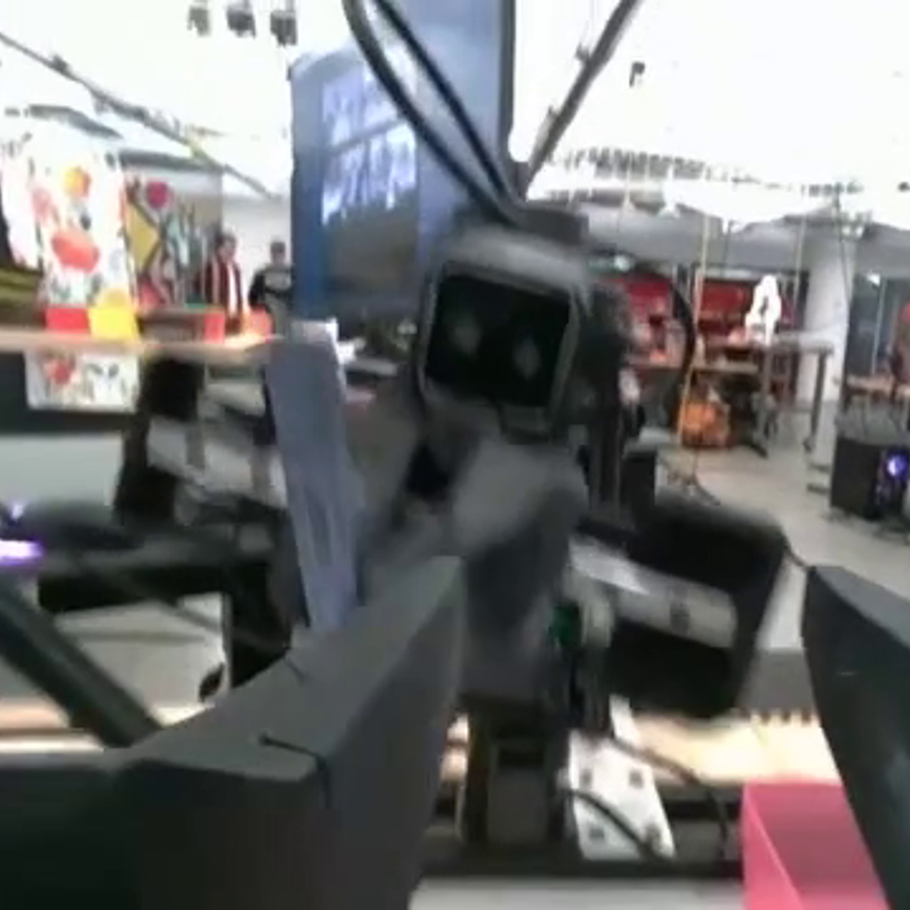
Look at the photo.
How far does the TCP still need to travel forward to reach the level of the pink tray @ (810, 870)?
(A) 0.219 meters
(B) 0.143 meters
(A) 0.219 meters
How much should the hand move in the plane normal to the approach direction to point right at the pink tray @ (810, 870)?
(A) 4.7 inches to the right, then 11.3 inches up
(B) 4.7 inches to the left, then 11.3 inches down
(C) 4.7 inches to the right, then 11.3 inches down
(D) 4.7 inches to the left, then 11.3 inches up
(C) 4.7 inches to the right, then 11.3 inches down
